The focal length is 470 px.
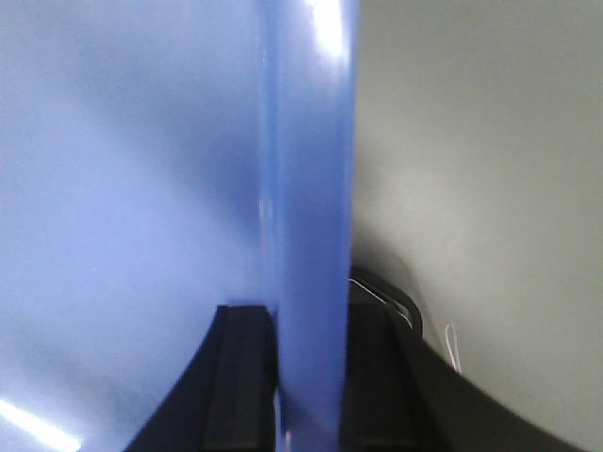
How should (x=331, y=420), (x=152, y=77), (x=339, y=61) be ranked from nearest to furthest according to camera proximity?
1. (x=339, y=61)
2. (x=331, y=420)
3. (x=152, y=77)

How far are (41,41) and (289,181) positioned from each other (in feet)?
0.370

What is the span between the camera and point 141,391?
7.35 inches

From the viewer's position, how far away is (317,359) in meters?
0.090

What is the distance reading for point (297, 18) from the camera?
6.9cm

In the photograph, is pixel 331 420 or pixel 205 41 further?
pixel 205 41

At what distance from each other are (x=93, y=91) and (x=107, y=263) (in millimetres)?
55

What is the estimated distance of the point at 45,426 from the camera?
0.607ft

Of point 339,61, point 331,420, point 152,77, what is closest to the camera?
point 339,61

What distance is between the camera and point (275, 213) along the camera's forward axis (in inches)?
3.42

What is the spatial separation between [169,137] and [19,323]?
0.095 m

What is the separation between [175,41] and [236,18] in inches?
0.76

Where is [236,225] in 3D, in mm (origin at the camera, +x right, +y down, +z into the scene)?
(-23, 5, 163)

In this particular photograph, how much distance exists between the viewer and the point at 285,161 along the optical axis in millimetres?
77

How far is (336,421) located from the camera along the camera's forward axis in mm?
95

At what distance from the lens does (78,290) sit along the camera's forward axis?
158 mm

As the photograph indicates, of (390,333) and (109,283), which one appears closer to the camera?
(390,333)

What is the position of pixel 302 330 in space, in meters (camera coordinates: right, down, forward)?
(0.000, 0.023, 0.088)

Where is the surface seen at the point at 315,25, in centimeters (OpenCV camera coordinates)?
(0.2, -2.7, 6.9)

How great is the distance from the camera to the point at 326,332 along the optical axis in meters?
0.088

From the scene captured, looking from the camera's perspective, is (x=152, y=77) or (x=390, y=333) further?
(x=152, y=77)

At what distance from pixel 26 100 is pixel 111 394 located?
112 millimetres

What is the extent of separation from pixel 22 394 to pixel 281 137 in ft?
0.567
